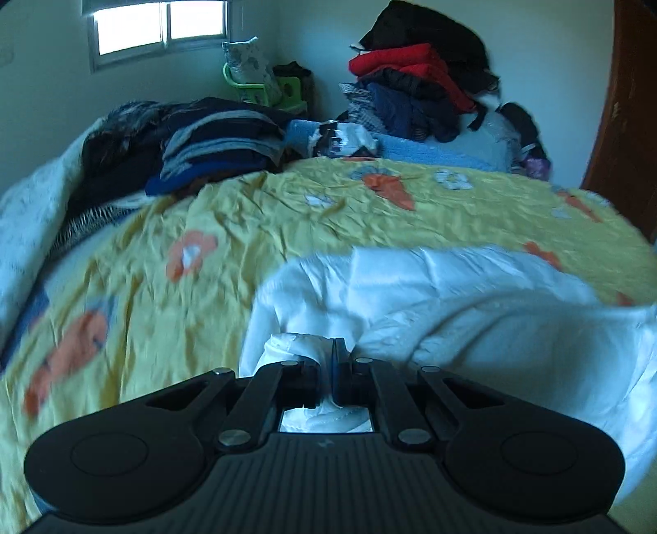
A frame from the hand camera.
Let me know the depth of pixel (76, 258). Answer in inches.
19.1 in

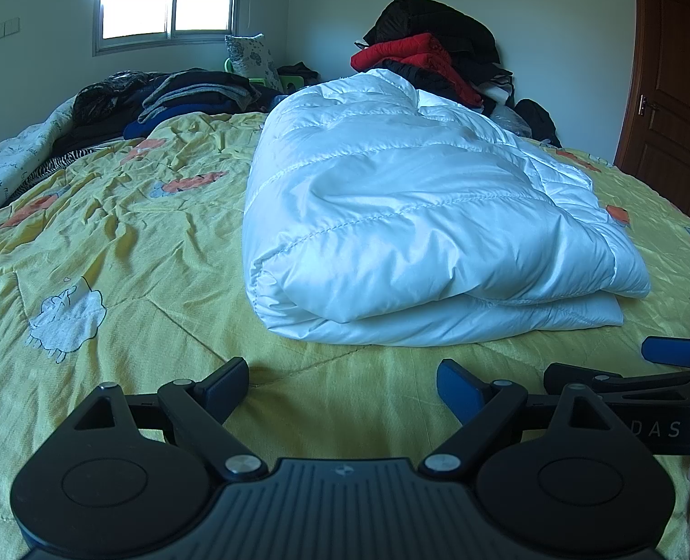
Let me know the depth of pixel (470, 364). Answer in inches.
6.4 in

